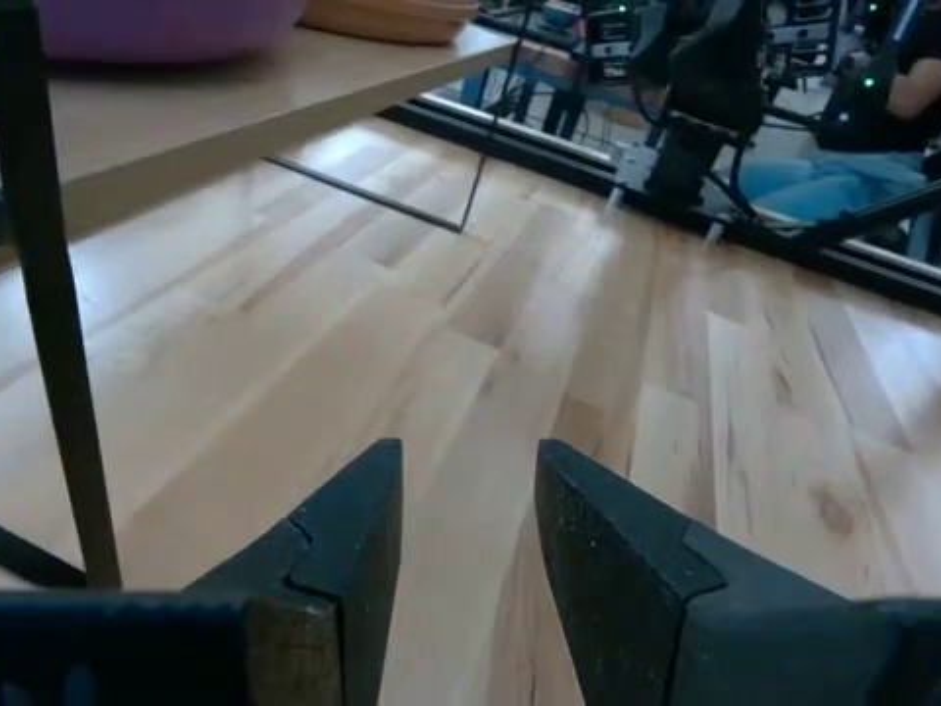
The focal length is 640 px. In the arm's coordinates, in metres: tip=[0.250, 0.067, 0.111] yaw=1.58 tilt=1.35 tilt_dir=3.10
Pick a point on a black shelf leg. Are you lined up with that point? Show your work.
Black shelf leg: at (8, 30)
Where the gripper would land if lowered straight down: below the picture
Error right in the picture ~ -0.086 m
Error up in the picture ~ 0.028 m
Picture right, in the arm's axes = (cos(yaw), sin(yaw)) = (cos(1.58), sin(1.58)) = (-0.009, 1.000)
Picture up, in the arm's axes = (-sin(yaw), cos(yaw)) = (-1.000, -0.009)
Move = error right * picture right + error up * picture up = -0.086 * (-0.009, 1.000) + 0.028 * (-1.000, -0.009) = (-0.027, -0.086) m
Target = tip + move = (0.250, 0.067) + (-0.027, -0.086) = (0.223, -0.019) m
Distance to move = sqrt((-0.027)**2 + (-0.086)**2) = 0.090 m
Lined up (within 0.02 m)? 0.090 >= 0.02, so no
